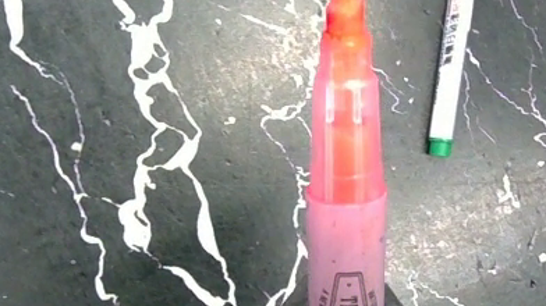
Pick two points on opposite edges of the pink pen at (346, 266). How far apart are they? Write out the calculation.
Real size ≈ 1.1 cm
Edge pixels: (309, 266), (383, 266)
Size in pixels = 383 - 309 = 74 px
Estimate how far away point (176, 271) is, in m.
0.248
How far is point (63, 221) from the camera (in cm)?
23.8
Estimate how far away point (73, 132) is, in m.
0.236
